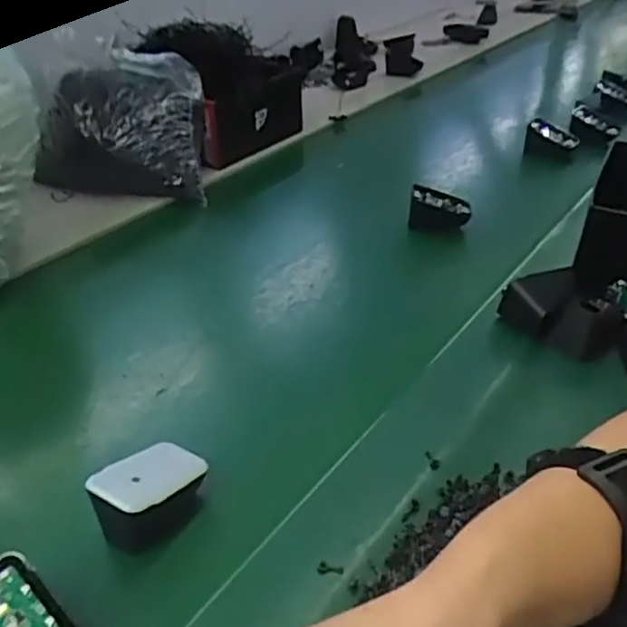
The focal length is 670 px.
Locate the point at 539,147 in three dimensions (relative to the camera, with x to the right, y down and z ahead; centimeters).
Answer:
(29.8, -21.9, 87.7)

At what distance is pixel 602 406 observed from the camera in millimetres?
522

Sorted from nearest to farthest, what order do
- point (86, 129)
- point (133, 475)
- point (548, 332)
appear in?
point (133, 475) < point (548, 332) < point (86, 129)

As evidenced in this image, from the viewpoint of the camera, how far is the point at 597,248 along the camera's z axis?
22.10 inches

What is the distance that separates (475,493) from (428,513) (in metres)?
0.035

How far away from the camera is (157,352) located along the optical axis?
89.1 centimetres

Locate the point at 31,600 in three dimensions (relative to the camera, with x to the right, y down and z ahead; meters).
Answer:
(-0.144, 0.147, 0.340)

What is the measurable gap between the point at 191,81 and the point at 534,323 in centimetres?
47.0

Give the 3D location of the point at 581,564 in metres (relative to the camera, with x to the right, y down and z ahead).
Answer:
(0.104, 0.097, 0.258)

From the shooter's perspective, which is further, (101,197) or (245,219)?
(245,219)

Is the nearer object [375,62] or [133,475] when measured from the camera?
[133,475]

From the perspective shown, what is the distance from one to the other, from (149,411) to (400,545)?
0.582m

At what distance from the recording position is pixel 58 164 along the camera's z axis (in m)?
0.761

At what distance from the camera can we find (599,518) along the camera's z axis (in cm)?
26.7

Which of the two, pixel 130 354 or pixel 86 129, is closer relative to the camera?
pixel 86 129

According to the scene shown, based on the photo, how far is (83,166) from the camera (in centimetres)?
75.0

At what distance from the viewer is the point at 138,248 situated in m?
0.784

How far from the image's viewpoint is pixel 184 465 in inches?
16.36

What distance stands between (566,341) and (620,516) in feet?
1.006

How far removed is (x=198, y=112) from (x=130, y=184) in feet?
0.372

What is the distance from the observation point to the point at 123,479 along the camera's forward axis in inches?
15.35

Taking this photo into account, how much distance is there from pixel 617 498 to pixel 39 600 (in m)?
0.283

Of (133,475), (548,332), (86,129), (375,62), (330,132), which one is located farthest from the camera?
(375,62)
